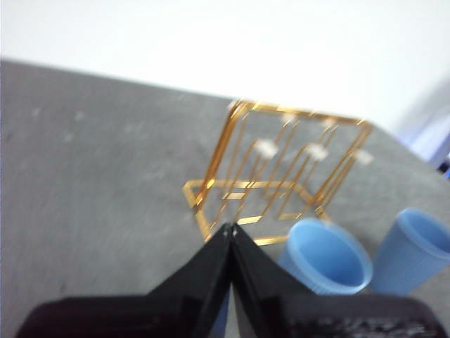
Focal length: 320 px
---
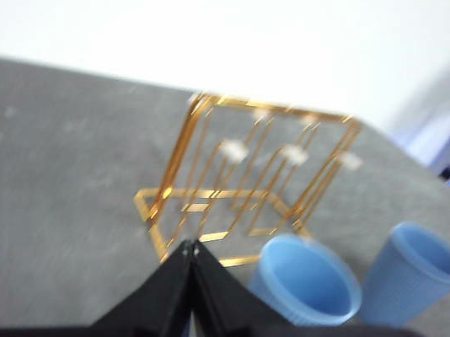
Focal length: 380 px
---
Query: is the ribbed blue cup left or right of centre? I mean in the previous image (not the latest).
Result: right
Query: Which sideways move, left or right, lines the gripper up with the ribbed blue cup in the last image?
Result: right
